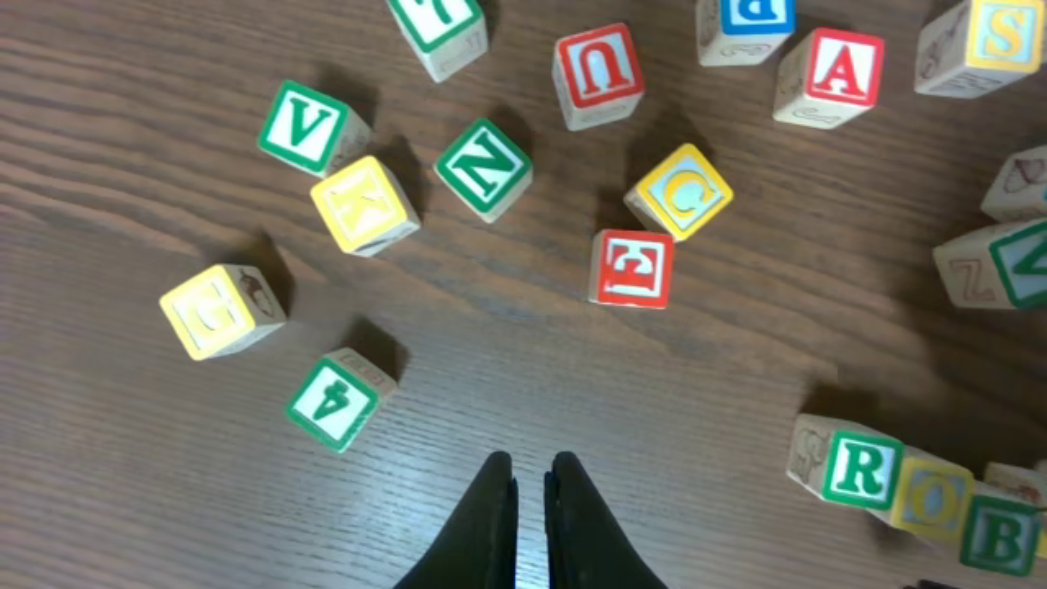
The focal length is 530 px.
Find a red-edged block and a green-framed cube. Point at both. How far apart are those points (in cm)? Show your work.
Red-edged block: at (630, 277), depth ≈ 21.4 cm
Green-framed cube: at (314, 136), depth ≈ 21.4 cm
Gap in the image plane ≈ 13.9 cm
Depth gap = 21.4 − 21.4 = 0.0 cm
Straight-line distance = √(gap in the image plane² + depth gap²) = √(13.9² + 0.0²) = 13.9 cm
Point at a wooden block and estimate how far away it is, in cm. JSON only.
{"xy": [223, 311], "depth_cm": 21.4}
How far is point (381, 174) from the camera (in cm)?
21.3
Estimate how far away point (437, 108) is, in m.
0.244
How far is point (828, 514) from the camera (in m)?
0.245
